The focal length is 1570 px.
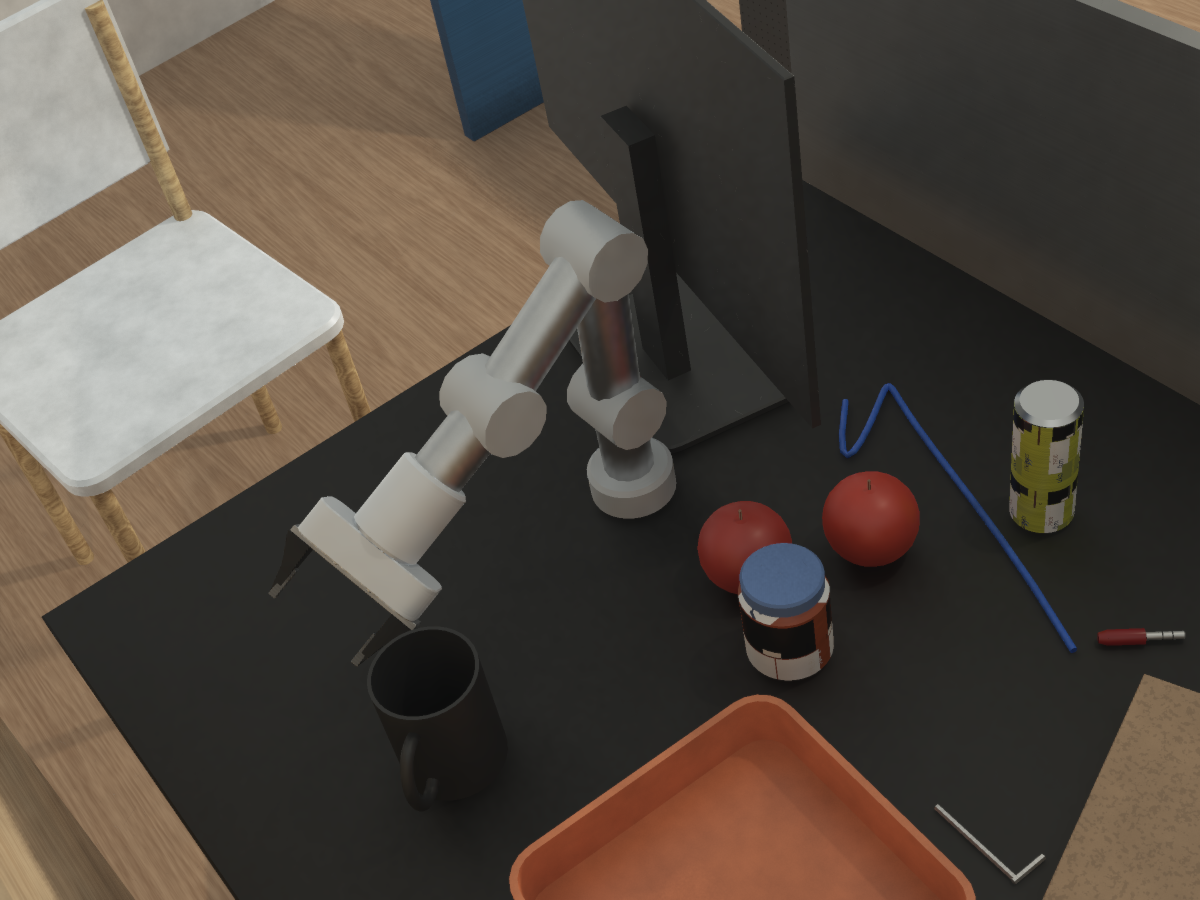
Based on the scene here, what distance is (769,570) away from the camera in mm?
1204

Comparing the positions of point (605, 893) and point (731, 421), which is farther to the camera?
point (731, 421)

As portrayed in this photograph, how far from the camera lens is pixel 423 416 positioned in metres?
1.528

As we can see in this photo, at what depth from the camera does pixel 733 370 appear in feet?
4.893

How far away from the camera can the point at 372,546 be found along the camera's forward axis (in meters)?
1.217

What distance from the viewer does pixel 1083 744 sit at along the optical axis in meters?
1.166

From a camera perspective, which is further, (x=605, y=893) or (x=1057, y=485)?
(x=1057, y=485)

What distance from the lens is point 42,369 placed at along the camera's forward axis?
7.118 feet

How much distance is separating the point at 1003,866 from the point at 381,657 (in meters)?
0.477

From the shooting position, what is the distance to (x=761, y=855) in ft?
3.740

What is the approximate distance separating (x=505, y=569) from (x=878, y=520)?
33.0cm

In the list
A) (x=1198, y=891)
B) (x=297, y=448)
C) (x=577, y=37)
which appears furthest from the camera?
(x=297, y=448)

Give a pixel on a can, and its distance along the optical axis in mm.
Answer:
(1045, 455), 1239 mm

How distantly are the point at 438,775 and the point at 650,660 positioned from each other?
20.1 centimetres

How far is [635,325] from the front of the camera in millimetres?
1559

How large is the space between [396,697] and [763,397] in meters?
0.459

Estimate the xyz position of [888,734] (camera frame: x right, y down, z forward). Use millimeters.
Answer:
(220, 217, 1198)

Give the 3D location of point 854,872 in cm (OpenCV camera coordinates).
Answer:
(18.2, 30.2, 111.9)
